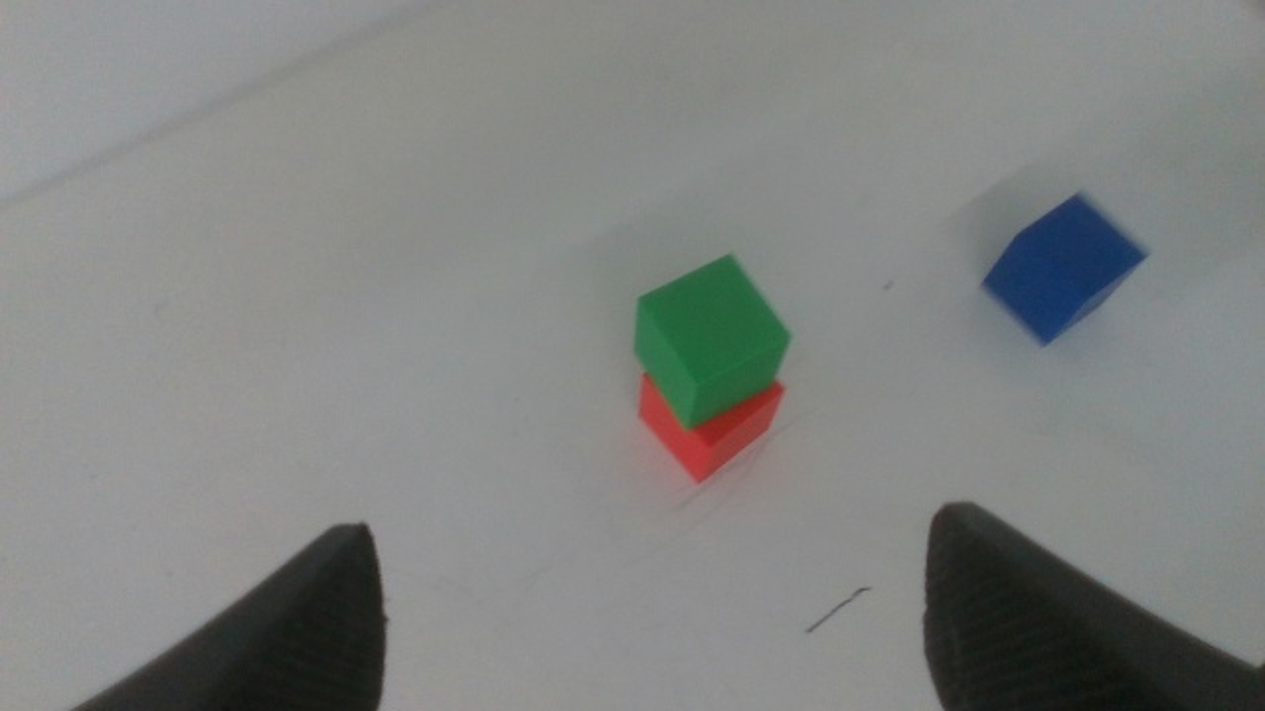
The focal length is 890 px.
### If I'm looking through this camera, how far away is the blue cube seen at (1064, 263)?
approx. 45.4 cm

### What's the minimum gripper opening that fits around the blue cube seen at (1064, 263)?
approx. 6.7 cm

